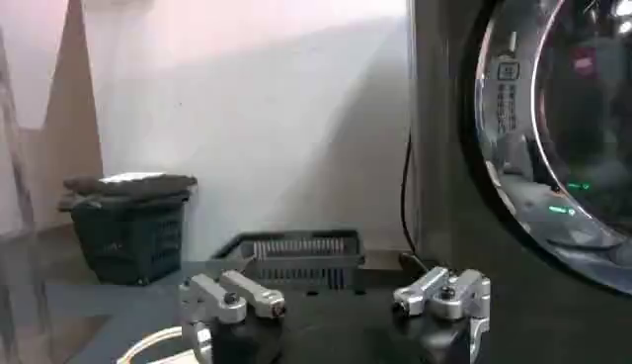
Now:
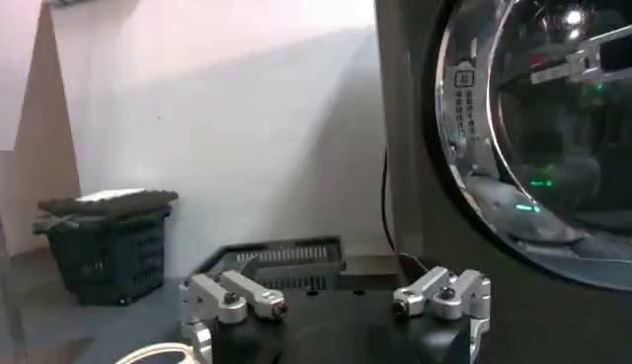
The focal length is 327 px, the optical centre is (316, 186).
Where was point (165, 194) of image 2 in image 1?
[184, 179]
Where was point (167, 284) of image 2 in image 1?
[183, 268]
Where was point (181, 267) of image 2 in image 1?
[198, 251]
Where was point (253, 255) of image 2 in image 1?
[270, 244]
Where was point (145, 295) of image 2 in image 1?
[162, 277]
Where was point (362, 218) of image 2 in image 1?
[380, 212]
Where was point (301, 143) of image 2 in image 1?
[322, 135]
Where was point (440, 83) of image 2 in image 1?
[482, 76]
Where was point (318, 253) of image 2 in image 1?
[335, 246]
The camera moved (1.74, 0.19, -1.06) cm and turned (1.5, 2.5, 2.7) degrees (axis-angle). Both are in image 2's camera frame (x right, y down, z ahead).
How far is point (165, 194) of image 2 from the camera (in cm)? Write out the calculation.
In image 1: (184, 179)
Lens distortion: small
With the camera's turn undone = (184, 179) rotated by (-1.5, -2.5, -2.7) degrees = (167, 194)
Shift in x = 167 - 165 = 2 px, too small to triangulate
Estimated depth: about 140.8 cm
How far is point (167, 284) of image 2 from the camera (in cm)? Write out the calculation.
In image 1: (183, 268)
Lens distortion: small
With the camera's turn undone = (183, 268) rotated by (-1.5, -2.5, -2.7) degrees = (169, 286)
Shift in x = 169 - 167 = 2 px, too small to triangulate
Estimated depth: about 151.8 cm
